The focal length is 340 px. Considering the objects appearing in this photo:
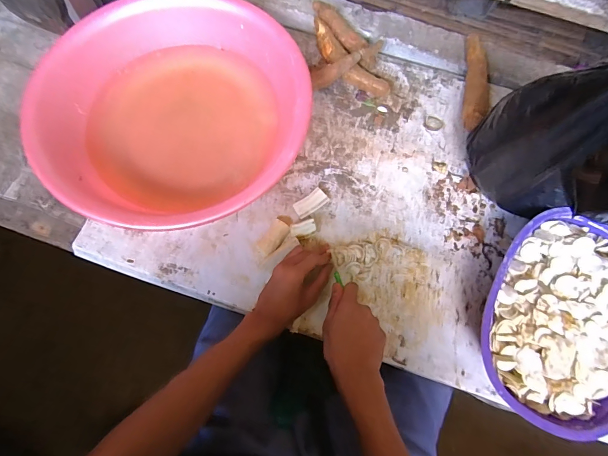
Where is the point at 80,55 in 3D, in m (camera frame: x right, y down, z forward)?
(-0.373, -0.289, 0.576)

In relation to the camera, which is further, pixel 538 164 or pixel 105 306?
pixel 105 306

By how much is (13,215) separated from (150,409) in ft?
1.462

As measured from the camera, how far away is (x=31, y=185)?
58.8 cm

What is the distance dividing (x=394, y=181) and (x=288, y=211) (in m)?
0.192

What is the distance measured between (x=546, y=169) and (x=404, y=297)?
257 millimetres

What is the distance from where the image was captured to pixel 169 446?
0.346m

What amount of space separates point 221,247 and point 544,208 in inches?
19.69

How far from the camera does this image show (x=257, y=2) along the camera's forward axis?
2.322 ft

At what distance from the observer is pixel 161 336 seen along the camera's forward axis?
3.585ft

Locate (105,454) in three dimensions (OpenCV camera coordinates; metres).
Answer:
(-0.181, 0.206, 0.314)

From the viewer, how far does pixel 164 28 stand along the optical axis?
60.9 centimetres

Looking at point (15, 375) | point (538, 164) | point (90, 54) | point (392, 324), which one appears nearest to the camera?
point (538, 164)

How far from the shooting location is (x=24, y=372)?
3.117 ft

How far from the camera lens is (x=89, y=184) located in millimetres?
528

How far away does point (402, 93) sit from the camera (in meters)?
0.656

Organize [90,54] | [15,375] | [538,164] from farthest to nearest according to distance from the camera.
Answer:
[15,375]
[90,54]
[538,164]

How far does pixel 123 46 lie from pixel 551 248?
76.7 centimetres

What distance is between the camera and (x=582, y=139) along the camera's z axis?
1.163 feet

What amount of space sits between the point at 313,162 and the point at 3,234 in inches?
43.50

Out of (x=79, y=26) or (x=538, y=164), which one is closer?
(x=538, y=164)

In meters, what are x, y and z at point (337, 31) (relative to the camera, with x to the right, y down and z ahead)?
(0.065, -0.375, 0.658)

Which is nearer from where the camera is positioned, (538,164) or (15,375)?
(538,164)
